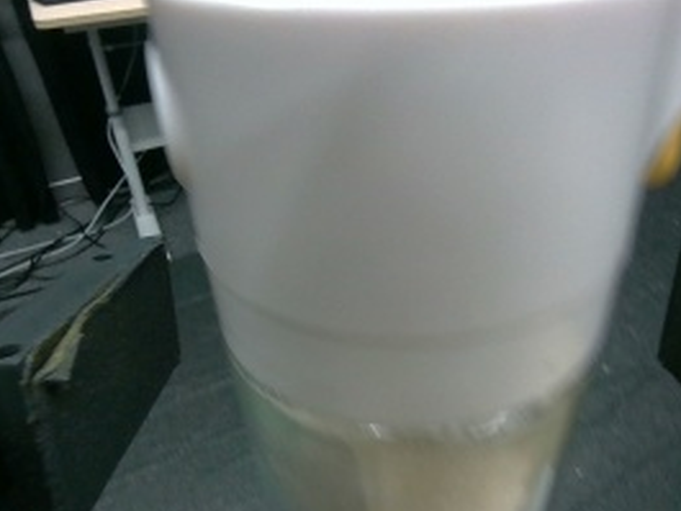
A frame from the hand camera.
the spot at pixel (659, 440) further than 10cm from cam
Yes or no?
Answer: Yes
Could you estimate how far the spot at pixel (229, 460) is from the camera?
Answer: The depth is 34.1cm.
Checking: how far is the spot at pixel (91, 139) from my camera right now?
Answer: 204.4cm, roughly.
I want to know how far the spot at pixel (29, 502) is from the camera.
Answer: Approximately 6.9cm.
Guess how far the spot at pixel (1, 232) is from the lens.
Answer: It's 193.0cm away.
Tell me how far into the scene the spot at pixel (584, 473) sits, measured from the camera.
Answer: Somewhere near 32.5cm.
